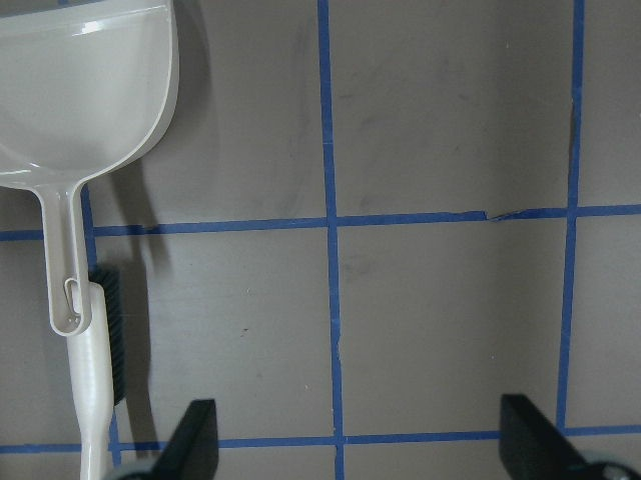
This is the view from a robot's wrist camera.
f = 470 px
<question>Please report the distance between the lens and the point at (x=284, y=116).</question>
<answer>Close to 44.2 centimetres.</answer>
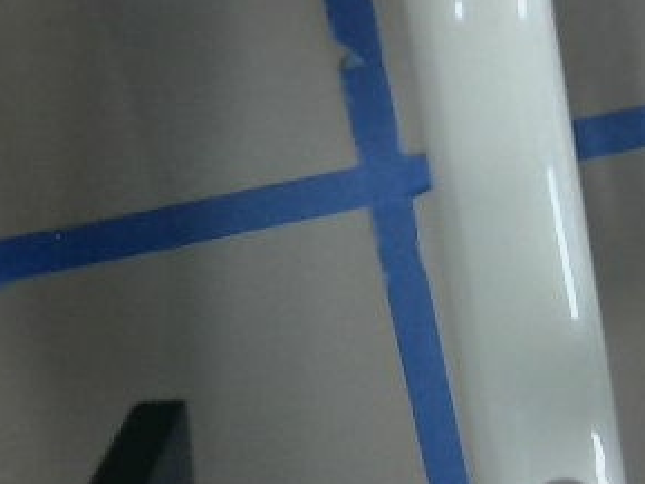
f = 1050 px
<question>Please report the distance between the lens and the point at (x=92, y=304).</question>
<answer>Close to 24.2 centimetres.</answer>
